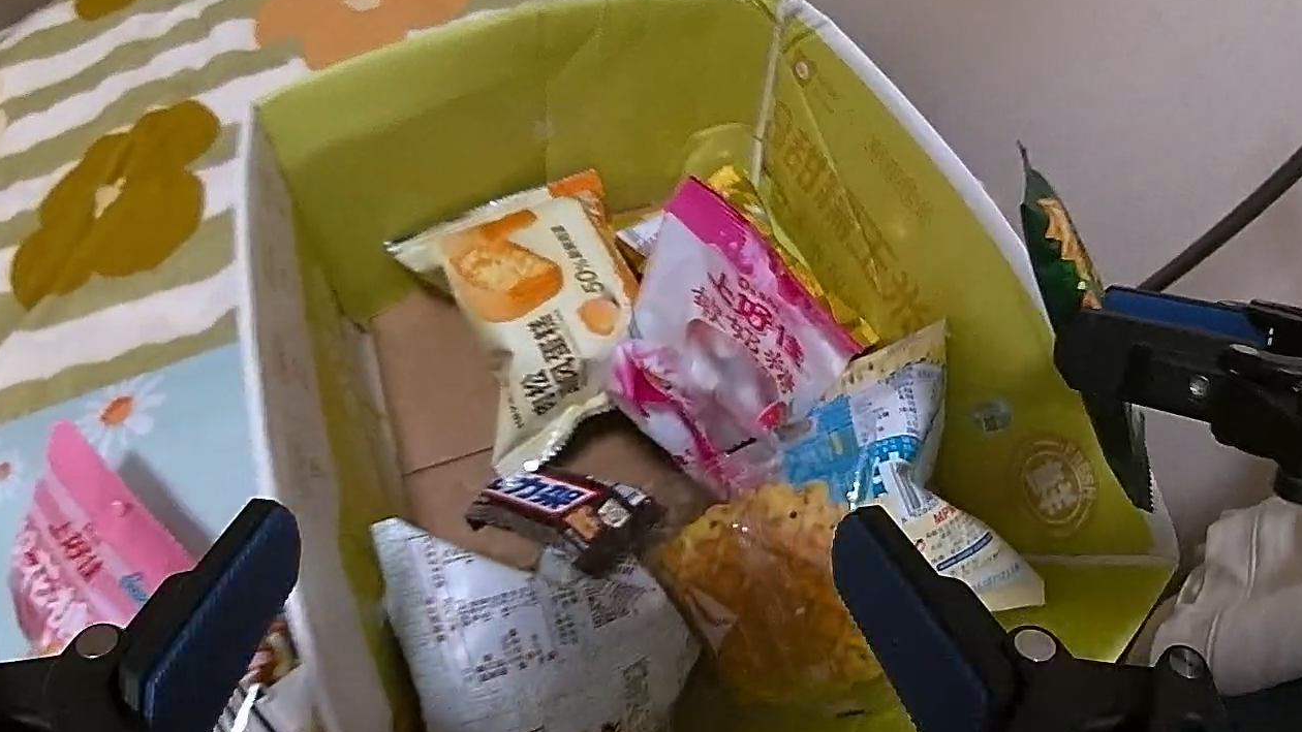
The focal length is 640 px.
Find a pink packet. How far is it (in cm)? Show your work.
Pixel: (732, 350)
Endpoints: (644, 274), (790, 420)
Size in pixels = √((790 − 644)² + (420 − 274)²) = 206 px
True size ≈ 7.6 cm
Depth = focal length × true size / size in pixels = 640 × 7.6 / 206 = 23.6 cm
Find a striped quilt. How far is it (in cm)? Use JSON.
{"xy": [65, 154], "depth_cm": 58.9}
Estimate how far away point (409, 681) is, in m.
0.16
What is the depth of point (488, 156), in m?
0.28
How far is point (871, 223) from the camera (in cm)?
25.9
